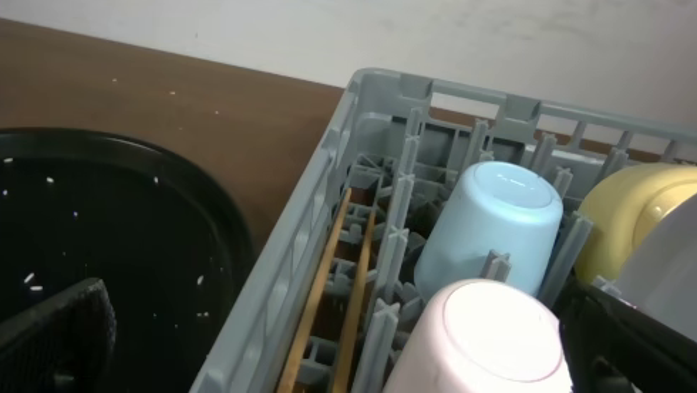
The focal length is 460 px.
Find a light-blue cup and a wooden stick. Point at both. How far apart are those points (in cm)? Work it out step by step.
Light-blue cup: pixel (499, 217), depth ≈ 24.1 cm
Wooden stick: pixel (295, 358), depth ≈ 25.0 cm
Difference across the image ≈ 13.3 cm
Depth difference = 25.0 - 24.1 = 0.9 cm
Straight-line distance = √(difference across the image² + depth difference²) = √(13.3² + 0.9²) = 13.3 cm
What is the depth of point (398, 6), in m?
0.57
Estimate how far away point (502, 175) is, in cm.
26.7
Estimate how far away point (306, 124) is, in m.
0.53
